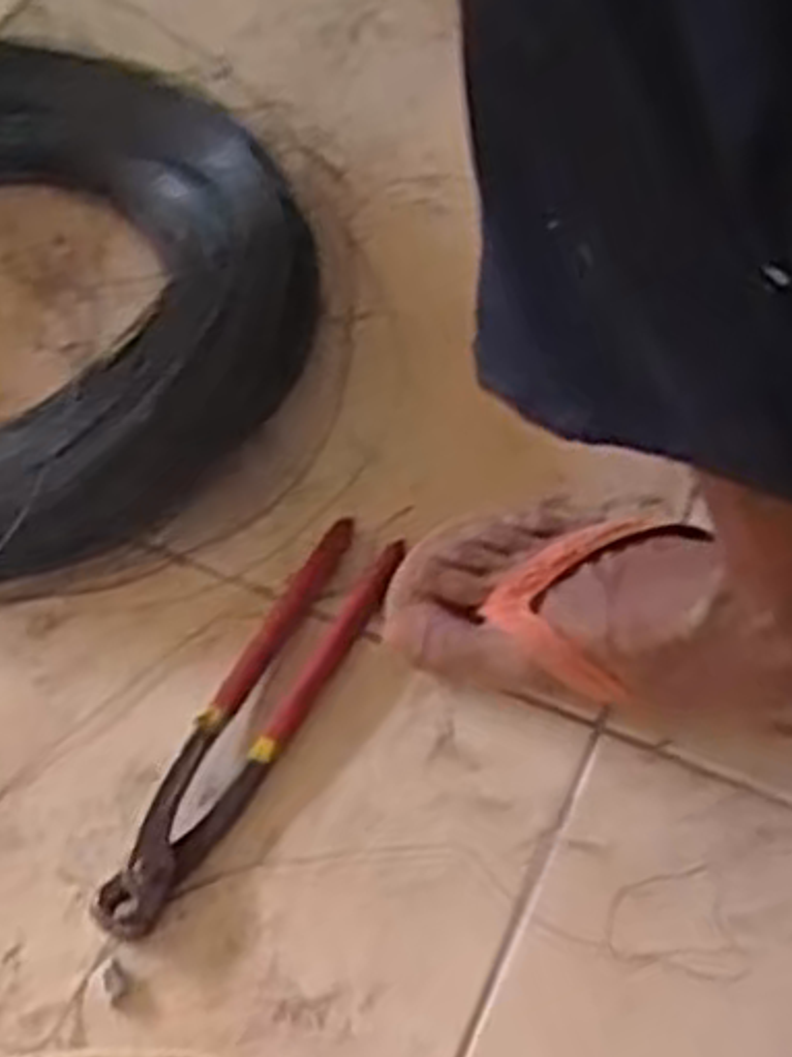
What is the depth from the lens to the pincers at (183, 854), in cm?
64.7
